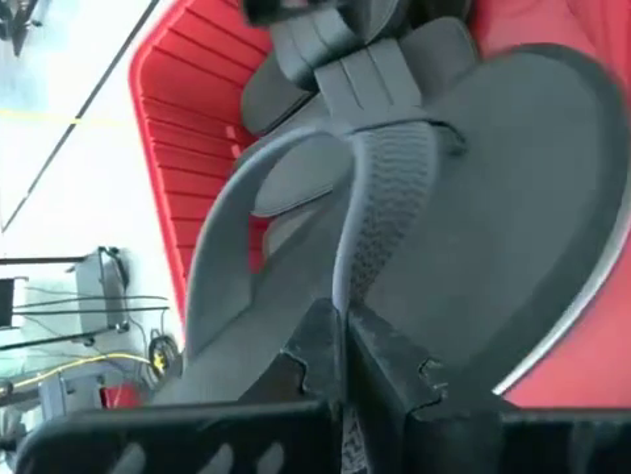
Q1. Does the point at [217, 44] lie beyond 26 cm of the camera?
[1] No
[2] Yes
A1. 2

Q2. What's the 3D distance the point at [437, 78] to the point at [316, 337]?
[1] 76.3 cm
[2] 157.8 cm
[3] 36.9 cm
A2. 3

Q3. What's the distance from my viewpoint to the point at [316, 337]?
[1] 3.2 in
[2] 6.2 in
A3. 1

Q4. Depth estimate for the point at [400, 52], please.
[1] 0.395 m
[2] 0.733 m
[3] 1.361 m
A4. 1

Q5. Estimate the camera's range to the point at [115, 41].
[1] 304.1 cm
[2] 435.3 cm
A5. 1

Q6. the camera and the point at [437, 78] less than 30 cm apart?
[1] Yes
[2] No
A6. 2

